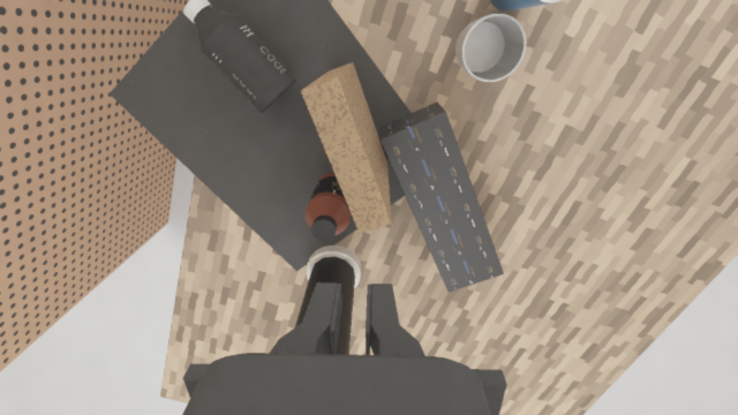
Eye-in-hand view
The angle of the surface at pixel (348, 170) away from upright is 90°.
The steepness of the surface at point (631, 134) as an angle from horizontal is 0°.
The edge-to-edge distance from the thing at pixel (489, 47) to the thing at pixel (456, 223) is 48 mm.
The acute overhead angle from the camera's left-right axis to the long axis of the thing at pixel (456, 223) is 66°.
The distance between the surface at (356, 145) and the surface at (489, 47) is 259 mm.
